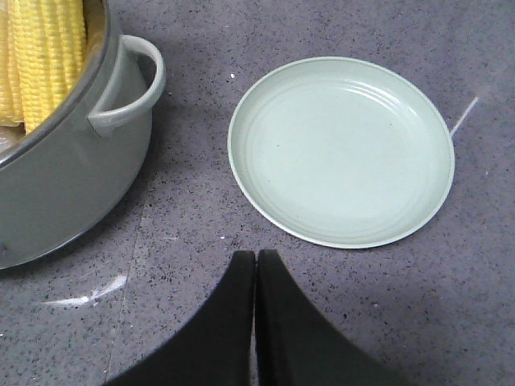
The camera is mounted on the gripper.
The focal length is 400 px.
Would a rightward sideways sweep of the gripper, in the camera's view, be the direction that could clip the corn? no
Seen through the back of a slide of this image, which side holds the corn, left or right? right
